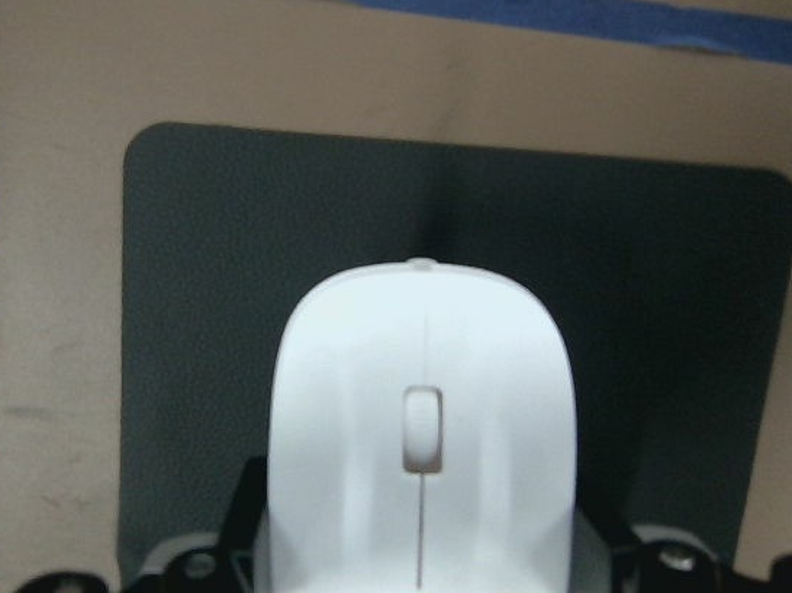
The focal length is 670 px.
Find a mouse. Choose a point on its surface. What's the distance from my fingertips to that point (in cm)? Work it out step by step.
Where the fingertips would meet: pixel (406, 487), depth ~ 16.0 cm
Mouse: pixel (422, 447), depth ~ 13.2 cm
Ahead = object depth - fingertip depth = 13.2 - 16.0 = -2.8 cm
Right of the fingertips ~ 0.1 cm
Down from the fingertips ~ -1.8 cm
Total distance = sqrt(ahead**2 + right**2 + down**2) = sqrt((-2.8)**2 + 0.1**2 + (-1.8)**2) = 3.3 cm
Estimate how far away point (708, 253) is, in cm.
16.5
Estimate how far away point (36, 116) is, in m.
0.17
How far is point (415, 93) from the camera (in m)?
0.16
